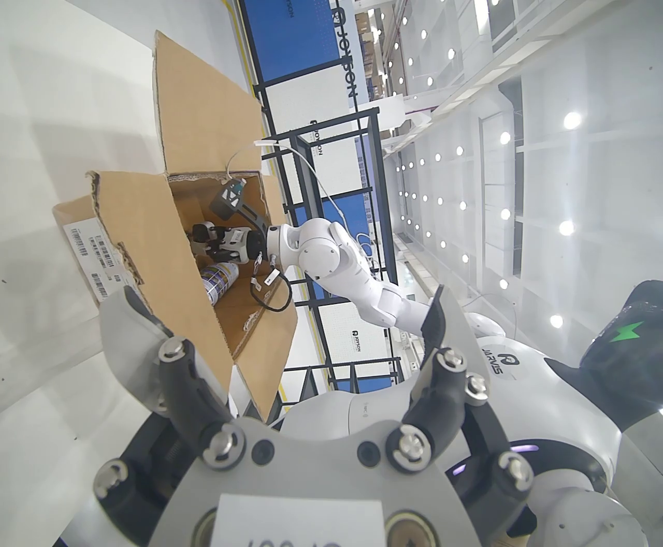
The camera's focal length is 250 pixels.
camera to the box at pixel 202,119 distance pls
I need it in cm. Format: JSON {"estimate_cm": 27.3}
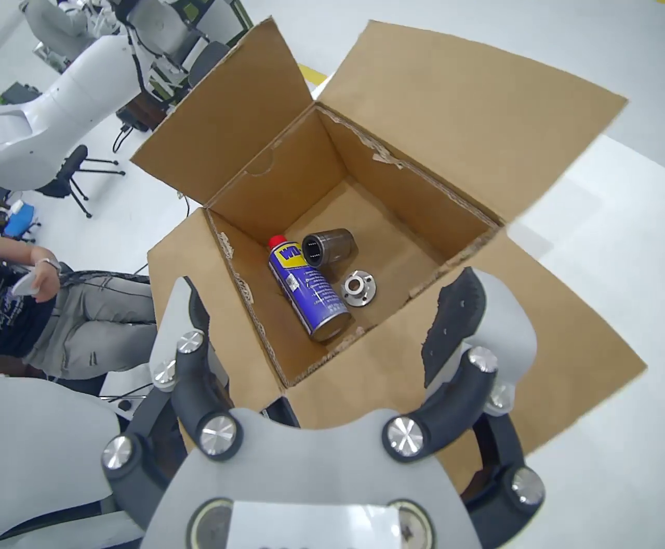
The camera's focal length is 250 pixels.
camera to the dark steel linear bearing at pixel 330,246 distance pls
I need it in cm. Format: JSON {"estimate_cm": 36.0}
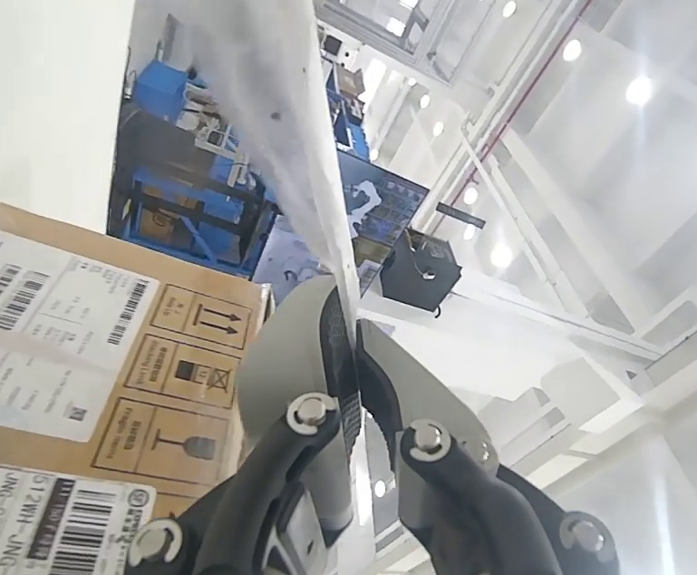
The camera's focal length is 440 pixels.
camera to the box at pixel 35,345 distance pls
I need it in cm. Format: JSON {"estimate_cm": 18.9}
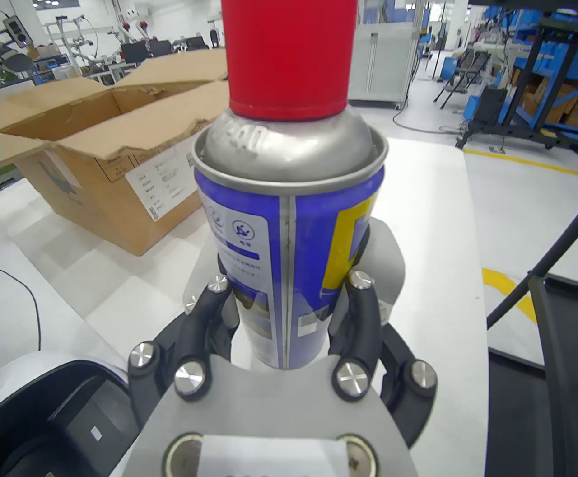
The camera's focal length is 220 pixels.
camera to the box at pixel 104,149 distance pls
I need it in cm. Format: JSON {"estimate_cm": 14.8}
